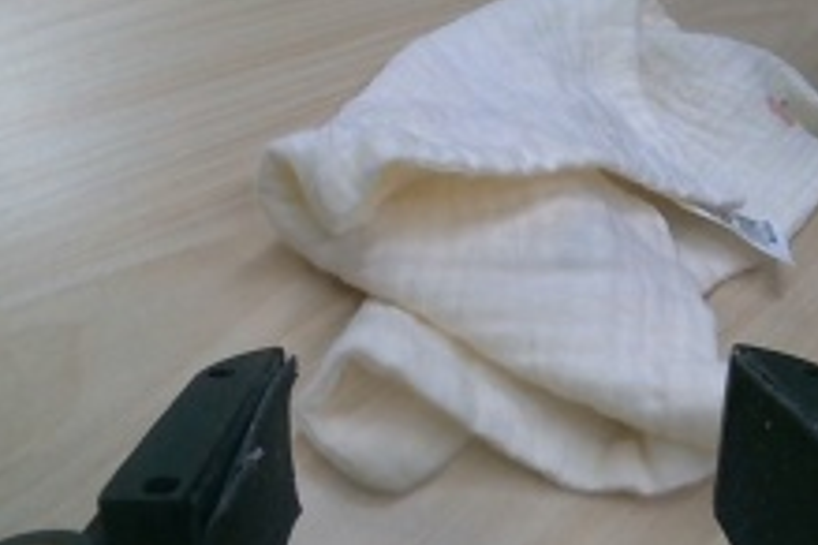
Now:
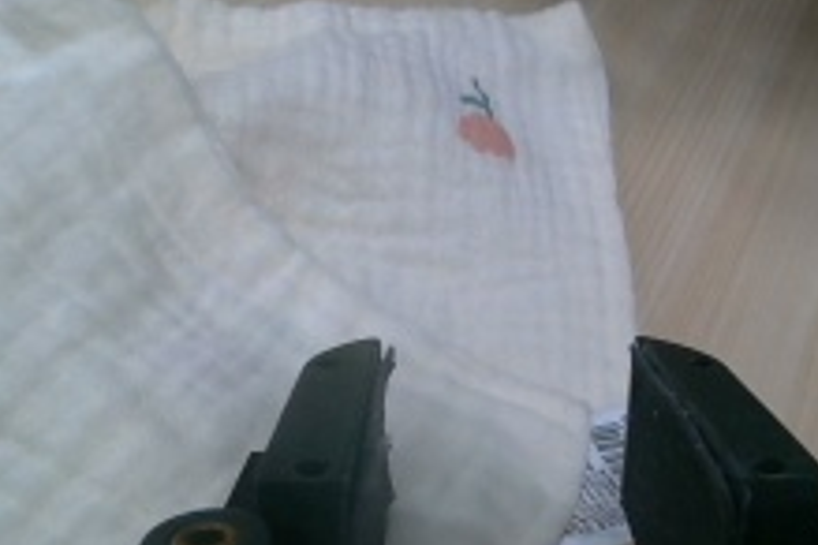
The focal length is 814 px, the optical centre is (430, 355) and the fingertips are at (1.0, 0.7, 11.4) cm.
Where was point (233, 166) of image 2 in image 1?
[638, 56]
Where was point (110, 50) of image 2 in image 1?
out of view
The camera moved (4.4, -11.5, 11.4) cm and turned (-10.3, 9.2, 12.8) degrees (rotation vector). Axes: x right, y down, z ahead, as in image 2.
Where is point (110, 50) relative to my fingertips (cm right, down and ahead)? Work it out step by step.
Same point in image 1: out of view, so can't triangulate
Estimated depth ≈ 15.7 cm
Right of the camera = (x - centre x) × depth / focal length = (110 - 430) × 15.7 / 814 = -6.2 cm
Down from the camera = (y - centre y) × depth / focal length = (50 - 355) × 15.7 / 814 = -5.9 cm
Offset = (right, down, depth) - fingertips = (-6.2, -5.9, 15.7) - (1.0, 0.7, 11.4) = (-7.2, -6.6, 4.3) cm
Between the fingers? no
